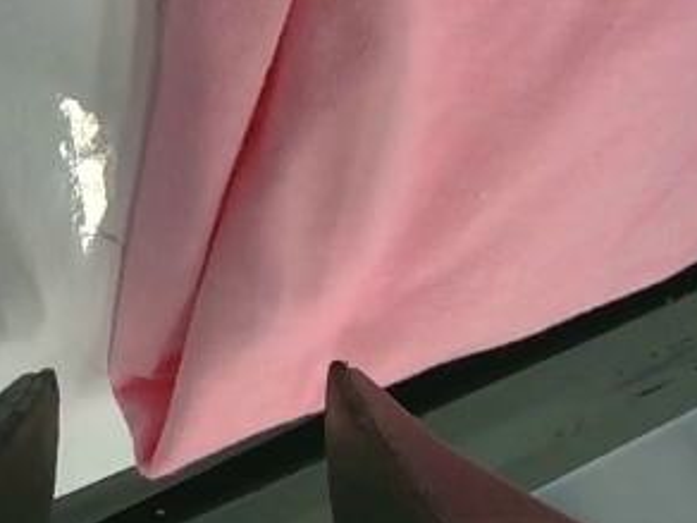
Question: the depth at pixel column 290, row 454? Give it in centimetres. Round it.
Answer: 25cm

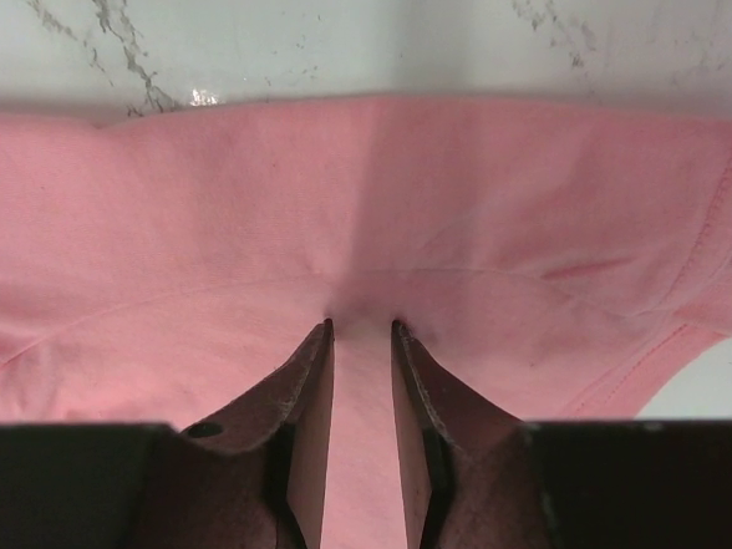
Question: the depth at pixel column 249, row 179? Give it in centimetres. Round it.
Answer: 13cm

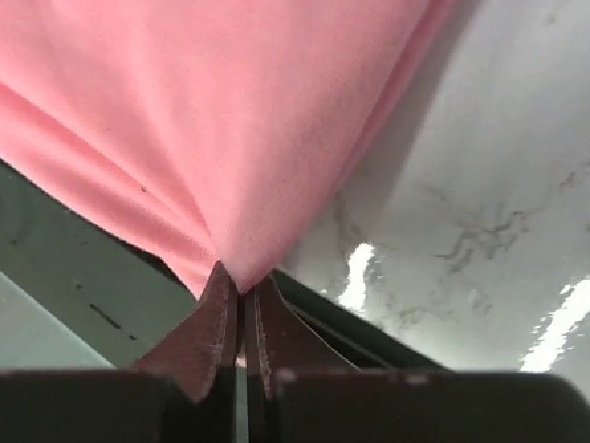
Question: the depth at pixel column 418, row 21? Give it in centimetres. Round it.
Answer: 10cm

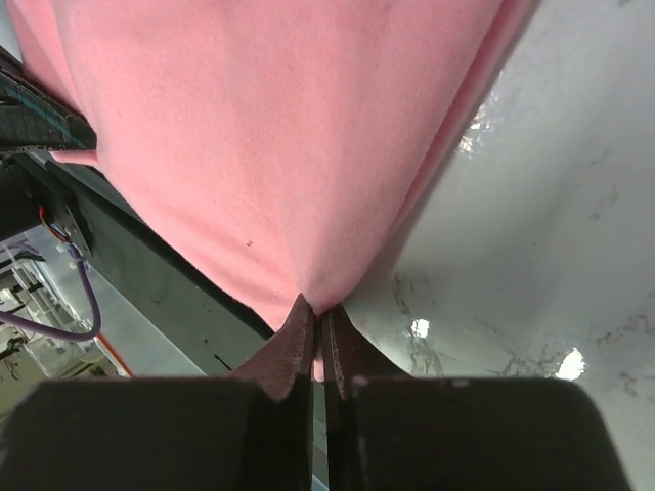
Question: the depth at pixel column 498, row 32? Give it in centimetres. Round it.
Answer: 7cm

